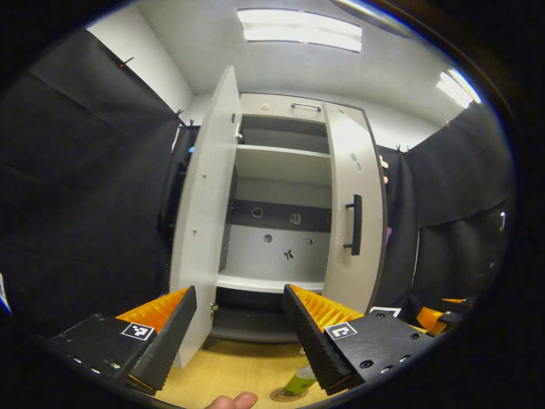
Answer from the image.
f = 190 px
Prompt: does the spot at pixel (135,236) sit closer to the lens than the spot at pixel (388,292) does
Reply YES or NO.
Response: YES

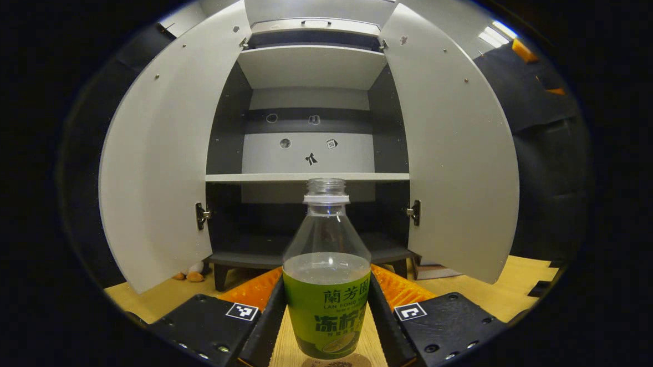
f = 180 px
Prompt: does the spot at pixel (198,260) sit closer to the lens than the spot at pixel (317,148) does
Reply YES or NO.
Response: YES

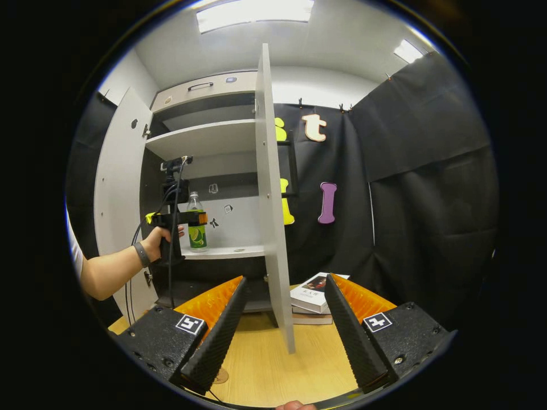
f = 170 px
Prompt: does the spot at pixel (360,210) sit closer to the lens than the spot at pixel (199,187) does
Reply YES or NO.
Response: NO

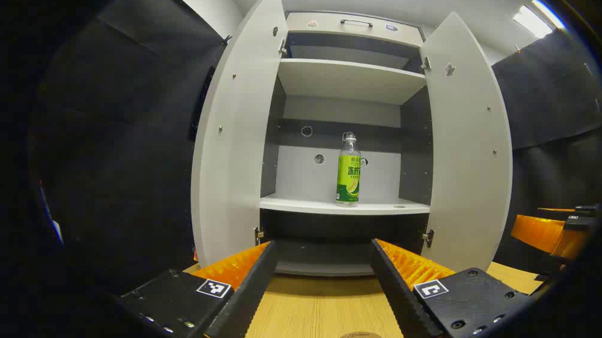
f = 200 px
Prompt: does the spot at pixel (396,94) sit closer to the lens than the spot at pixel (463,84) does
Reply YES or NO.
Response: NO

